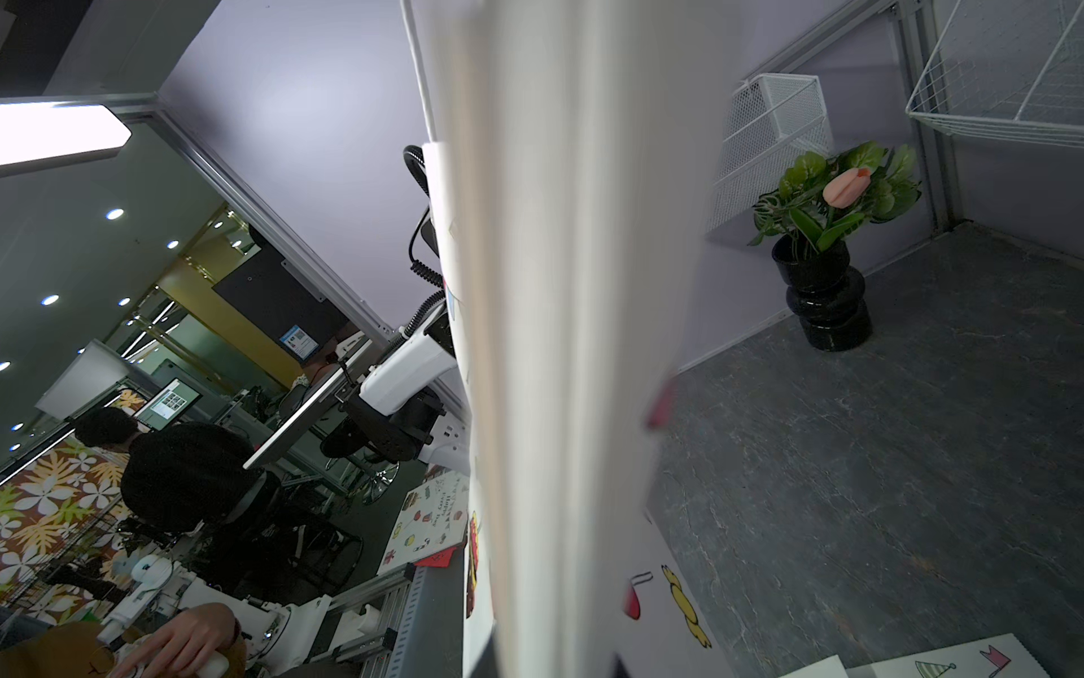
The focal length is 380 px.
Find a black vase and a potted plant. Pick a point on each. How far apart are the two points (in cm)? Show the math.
Black vase: at (826, 283), depth ≈ 56.0 cm
Potted plant: at (833, 194), depth ≈ 44.5 cm
Difference in the image plane ≈ 11.5 cm
Depth difference = 56.0 - 44.5 = 11.5 cm
Total distance = √(difference in the image plane² + depth difference²) = √(11.5² + 11.5²) = 16.3 cm
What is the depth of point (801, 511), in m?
0.494
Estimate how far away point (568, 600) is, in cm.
4.9
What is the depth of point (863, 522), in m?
0.448
